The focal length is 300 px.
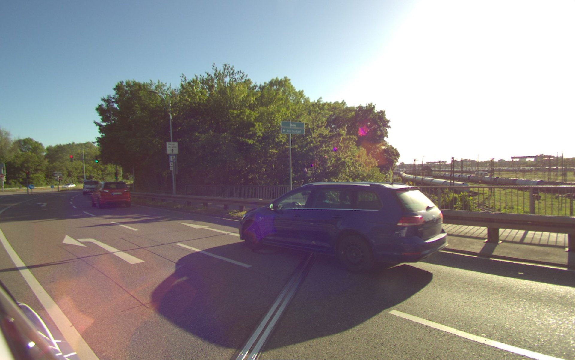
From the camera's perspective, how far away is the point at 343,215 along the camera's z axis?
4997mm

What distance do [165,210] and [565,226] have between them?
17.0 metres

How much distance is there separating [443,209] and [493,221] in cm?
57

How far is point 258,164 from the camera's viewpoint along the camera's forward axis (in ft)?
80.3

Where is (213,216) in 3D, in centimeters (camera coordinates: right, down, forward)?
(-308, 161, 1332)

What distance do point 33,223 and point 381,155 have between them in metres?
46.4

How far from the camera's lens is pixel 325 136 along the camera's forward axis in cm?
1923

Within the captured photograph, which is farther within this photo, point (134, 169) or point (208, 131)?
point (134, 169)

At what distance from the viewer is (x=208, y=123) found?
94.5 ft

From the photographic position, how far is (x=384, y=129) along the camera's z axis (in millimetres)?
52267

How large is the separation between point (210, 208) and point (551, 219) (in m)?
13.3

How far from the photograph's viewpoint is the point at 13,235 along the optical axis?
357 inches

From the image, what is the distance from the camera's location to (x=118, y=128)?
3827 centimetres

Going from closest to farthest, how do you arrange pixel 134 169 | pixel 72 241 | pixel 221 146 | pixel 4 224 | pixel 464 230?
pixel 464 230
pixel 72 241
pixel 4 224
pixel 221 146
pixel 134 169

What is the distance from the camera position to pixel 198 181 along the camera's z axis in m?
25.1

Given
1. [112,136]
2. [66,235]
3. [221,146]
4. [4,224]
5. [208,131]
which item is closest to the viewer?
[66,235]

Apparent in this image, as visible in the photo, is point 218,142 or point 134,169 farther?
point 134,169

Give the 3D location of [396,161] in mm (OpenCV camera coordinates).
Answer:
(19805, -2950, 52056)

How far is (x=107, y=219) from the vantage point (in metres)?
13.0

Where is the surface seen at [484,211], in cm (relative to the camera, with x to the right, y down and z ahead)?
(255, 41, 378)

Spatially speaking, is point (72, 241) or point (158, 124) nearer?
point (72, 241)

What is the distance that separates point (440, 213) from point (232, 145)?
19.9 m

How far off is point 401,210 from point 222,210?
36.0 ft
